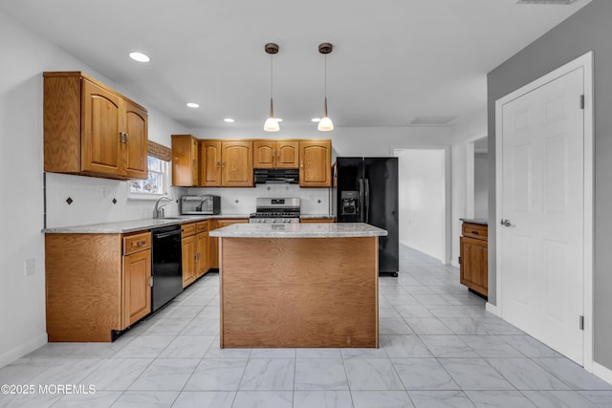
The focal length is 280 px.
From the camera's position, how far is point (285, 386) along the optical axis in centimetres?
178

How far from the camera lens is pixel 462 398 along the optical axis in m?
1.65

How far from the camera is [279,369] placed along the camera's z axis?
6.43ft

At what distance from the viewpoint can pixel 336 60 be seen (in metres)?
2.74

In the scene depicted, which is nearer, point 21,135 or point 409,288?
point 21,135

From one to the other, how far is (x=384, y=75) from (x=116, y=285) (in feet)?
10.7

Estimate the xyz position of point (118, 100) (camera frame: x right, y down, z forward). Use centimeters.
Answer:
(-179, -99, 271)

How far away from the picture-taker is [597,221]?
6.24 ft

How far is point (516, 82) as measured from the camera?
263 centimetres

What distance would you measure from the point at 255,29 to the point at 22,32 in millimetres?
1772

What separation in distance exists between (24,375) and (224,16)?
9.32 ft

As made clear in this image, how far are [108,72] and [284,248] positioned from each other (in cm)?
268

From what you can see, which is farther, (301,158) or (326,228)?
(301,158)

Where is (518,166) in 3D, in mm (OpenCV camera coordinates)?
(1932, -339, 2580)

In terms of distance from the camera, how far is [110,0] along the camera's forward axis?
193 cm

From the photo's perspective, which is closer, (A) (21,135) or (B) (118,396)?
(B) (118,396)

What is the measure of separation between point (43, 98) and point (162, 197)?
210 cm

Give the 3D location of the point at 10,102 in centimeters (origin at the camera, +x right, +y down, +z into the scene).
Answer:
(-216, -74, 208)

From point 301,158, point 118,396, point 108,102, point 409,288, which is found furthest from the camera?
point 301,158

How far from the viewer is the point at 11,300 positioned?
2059mm

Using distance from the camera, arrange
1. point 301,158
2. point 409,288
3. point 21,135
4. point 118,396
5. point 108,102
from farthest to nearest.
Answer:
point 301,158 > point 409,288 > point 108,102 > point 21,135 > point 118,396

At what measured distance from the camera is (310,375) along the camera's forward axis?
1.88m

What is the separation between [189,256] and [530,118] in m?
3.97
